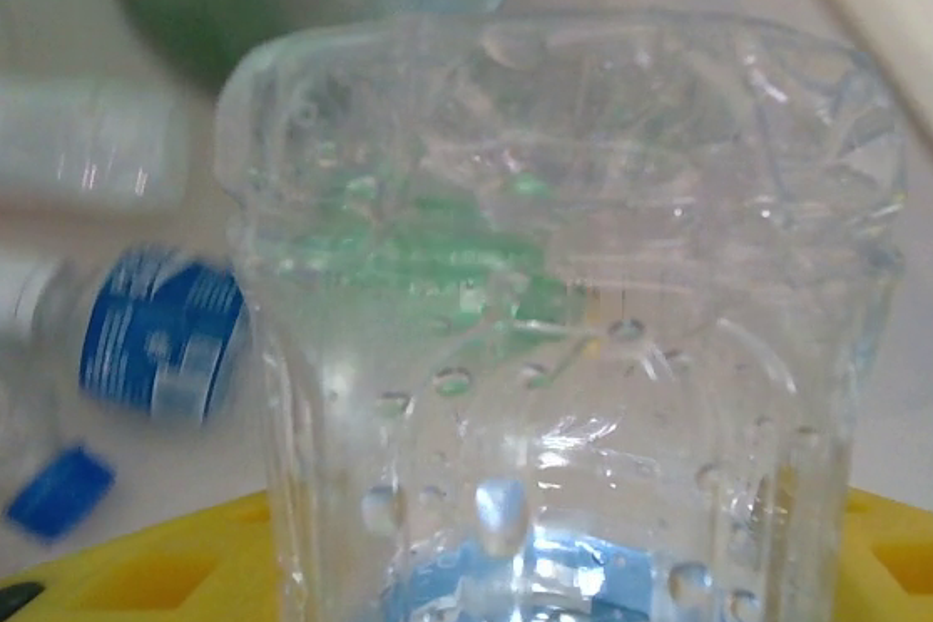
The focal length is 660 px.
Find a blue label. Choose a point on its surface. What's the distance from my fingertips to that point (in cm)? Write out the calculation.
Where the fingertips would meet: pixel (545, 509), depth ~ 9.4 cm
Blue label: pixel (163, 340), depth ~ 23.4 cm
Forward = object depth - fingertip depth = 23.4 - 9.4 = 14.0 cm
Right of the fingertips ~ -13.5 cm
Down from the fingertips ~ -0.8 cm
Total distance = sqrt(forward**2 + right**2 + down**2) = sqrt(14.0**2 + (-13.5)**2 + (-0.8)**2) = 19.5 cm
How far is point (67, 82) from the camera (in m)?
0.323
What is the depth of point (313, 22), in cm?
29.5
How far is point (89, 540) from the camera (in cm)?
24.6
